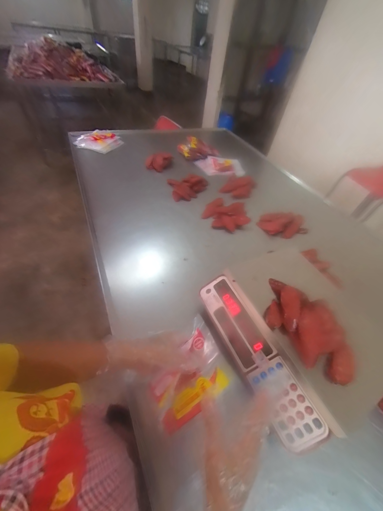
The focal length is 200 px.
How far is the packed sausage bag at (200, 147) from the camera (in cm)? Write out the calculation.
Edge pixels: (188, 137), (216, 156)
Actual span ≈ 19.2 cm
Apparent span = sqrt((216 - 188)^2 + (156 - 137)^2) = 34 px
Depth = focal length * actual span / apparent span = 200 * 19.2 / 34 = 112.9 cm
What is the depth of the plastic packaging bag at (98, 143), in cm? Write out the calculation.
Edge pixels: (79, 136), (120, 145)
Actual span ≈ 24.1 cm
Apparent span = sqrt((120 - 79)^2 + (145 - 136)^2) = 42 px
Depth = focal length * actual span / apparent span = 200 * 24.1 / 42 = 114.8 cm
